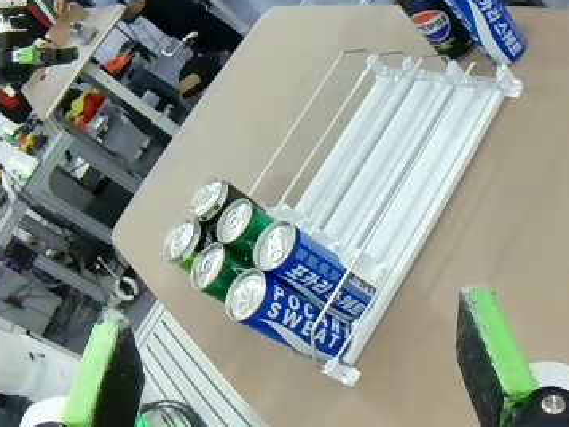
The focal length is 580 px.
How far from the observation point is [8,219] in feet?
7.97

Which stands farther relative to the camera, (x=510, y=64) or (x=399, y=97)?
(x=399, y=97)

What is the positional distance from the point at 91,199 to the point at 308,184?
8.144 feet

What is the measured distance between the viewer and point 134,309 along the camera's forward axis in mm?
2717

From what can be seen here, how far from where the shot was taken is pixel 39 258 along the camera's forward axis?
256.1 cm

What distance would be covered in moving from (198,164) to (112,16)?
1.54 meters

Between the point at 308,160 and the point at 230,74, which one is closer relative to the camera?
the point at 308,160

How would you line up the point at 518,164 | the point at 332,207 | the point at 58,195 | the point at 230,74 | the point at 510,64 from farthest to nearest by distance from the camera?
the point at 58,195 → the point at 230,74 → the point at 332,207 → the point at 510,64 → the point at 518,164

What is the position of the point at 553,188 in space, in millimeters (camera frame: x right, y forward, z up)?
(258, 513, 20)

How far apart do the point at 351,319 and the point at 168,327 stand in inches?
23.79

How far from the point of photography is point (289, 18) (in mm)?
1089

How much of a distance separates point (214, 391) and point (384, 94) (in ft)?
1.78

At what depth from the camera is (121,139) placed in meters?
3.98

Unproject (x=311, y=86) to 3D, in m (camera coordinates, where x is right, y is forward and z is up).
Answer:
(0.042, 0.898, 0.200)

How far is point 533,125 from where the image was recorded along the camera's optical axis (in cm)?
56.5

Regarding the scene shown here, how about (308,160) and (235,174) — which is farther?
(235,174)

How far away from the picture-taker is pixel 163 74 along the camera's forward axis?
3.52 metres

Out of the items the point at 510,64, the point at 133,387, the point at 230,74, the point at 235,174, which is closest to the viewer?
the point at 133,387

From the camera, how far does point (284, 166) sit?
845 millimetres

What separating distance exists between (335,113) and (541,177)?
0.36 meters

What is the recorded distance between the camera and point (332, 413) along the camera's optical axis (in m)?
0.57

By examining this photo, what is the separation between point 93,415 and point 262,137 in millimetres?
839

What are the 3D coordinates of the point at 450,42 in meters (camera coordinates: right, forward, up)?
(0.204, 0.670, 0.211)
